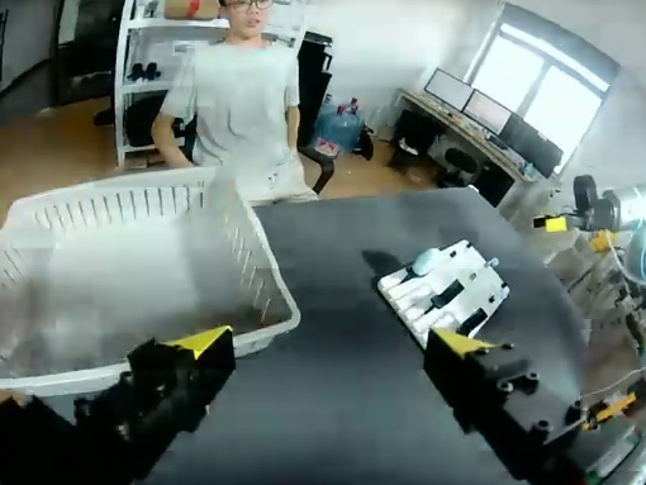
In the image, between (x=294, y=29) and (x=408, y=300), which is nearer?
(x=408, y=300)

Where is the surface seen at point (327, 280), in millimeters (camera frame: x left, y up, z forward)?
(-6, -51, 356)

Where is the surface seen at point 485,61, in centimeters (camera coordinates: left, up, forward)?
(-192.9, 213.7, 217.1)

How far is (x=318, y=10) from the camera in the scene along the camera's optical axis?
155.3 cm

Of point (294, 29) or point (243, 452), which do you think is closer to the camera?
point (243, 452)

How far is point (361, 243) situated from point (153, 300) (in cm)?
31.6

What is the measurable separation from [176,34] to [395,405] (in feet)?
7.008

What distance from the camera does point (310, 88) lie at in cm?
187.6

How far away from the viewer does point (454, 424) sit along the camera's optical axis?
24.2 centimetres

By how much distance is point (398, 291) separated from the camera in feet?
1.207

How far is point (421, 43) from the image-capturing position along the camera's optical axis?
212.0cm

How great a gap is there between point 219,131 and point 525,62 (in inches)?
126.67

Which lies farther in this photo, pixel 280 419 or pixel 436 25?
pixel 436 25

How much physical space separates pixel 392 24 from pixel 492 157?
5.167 ft

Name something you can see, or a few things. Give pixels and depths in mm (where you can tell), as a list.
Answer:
- board (469, 285)
- basket (267, 272): 254 mm

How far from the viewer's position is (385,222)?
497mm

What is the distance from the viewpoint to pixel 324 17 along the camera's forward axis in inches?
63.59

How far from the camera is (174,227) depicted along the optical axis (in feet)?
1.093
